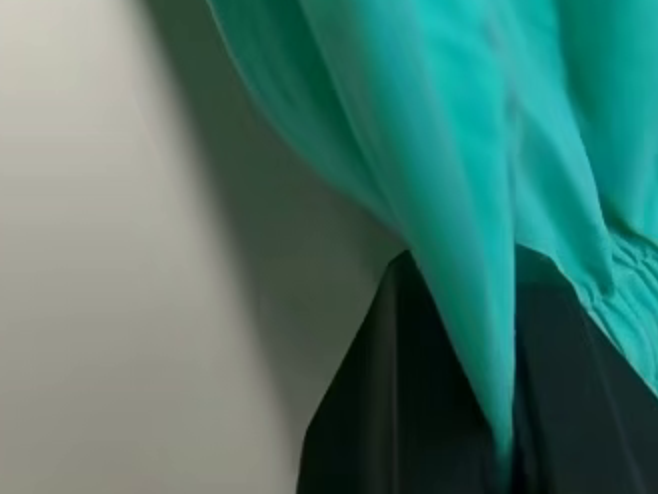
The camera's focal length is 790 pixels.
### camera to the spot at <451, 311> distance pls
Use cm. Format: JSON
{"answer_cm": 6.7}

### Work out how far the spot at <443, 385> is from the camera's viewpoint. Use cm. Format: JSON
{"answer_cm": 6.5}

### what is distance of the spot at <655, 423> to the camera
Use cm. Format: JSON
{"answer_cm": 6.4}

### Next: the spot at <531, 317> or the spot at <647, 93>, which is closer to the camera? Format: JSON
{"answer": "spot at <531, 317>"}

